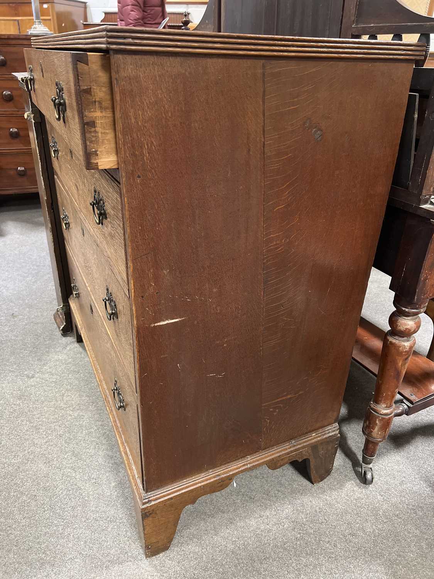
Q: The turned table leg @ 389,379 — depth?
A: approx. 1.71 m
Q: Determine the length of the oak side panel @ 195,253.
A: approx. 0.80 m
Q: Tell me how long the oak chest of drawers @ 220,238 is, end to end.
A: approx. 1.05 m
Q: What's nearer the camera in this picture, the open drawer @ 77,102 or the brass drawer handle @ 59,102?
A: the open drawer
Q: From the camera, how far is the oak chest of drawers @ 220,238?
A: approx. 1.32 m
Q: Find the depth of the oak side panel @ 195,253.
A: approx. 1.31 m
